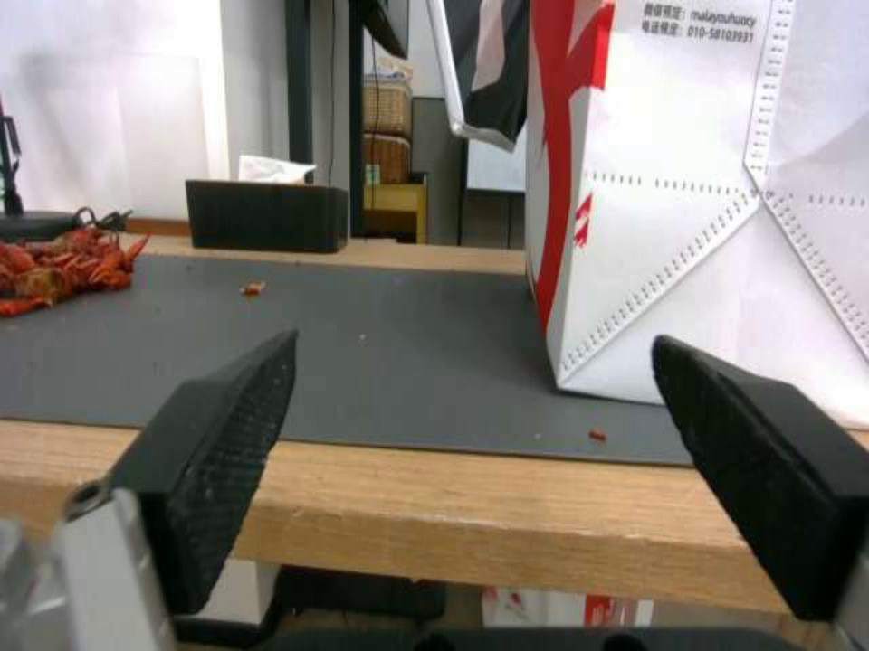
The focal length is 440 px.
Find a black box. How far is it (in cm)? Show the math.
Position in the image: (233, 213)
Edge pixels: (188, 213), (347, 220)
Span in pixels = √((347 − 188)² + (220 − 213)²) = 159 px
True span ≈ 24.6 cm
Distance from the camera = focal length × true span / span in pixels = 440 × 24.6 / 159 = 68.1 cm
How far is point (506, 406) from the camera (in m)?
0.27
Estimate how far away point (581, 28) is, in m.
0.27
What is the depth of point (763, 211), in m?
0.27
